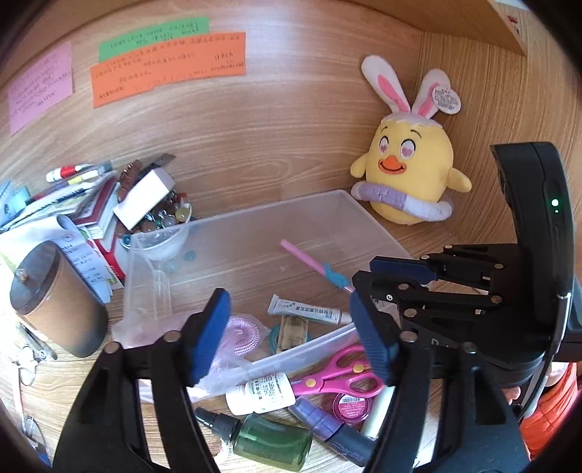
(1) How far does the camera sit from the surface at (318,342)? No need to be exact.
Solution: Approx. 0.14 m
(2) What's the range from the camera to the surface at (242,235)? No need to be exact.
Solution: Approx. 0.26 m
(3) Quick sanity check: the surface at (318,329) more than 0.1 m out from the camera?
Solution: Yes
